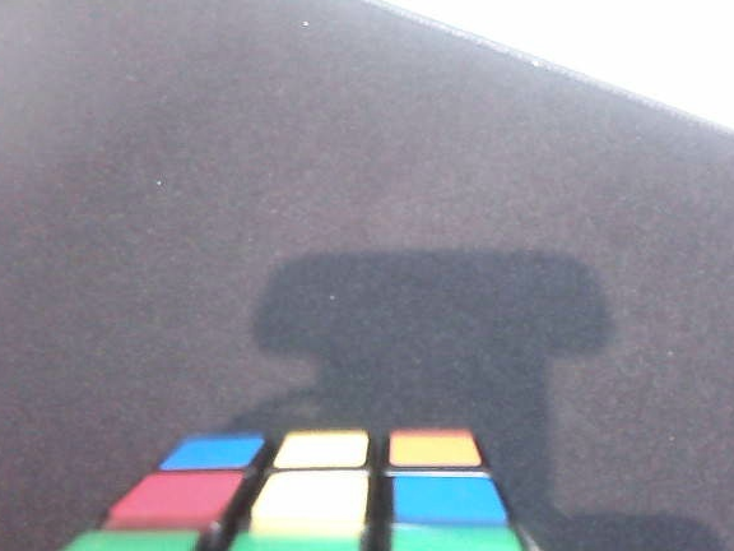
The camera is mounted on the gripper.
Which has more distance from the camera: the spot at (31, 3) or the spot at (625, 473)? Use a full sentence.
Ranking the spot at (625, 473) and the spot at (31, 3) by depth, the farther comes out as the spot at (31, 3).
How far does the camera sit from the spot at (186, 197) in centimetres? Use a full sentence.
The z-distance from the camera to the spot at (186, 197) is 15.5 cm.
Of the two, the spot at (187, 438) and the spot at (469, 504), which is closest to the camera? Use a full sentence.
Of the spot at (187, 438) and the spot at (469, 504), the lower depth value goes to the spot at (469, 504).
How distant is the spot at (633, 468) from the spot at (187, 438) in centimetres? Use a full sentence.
The distance of the spot at (187, 438) from the spot at (633, 468) is about 10.2 cm.
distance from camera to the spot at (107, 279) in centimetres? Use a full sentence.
Measured from the camera, the spot at (107, 279) is 15.2 cm away.
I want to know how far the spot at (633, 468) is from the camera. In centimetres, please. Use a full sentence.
In this image, the depth of the spot at (633, 468) is roughly 12.7 cm.
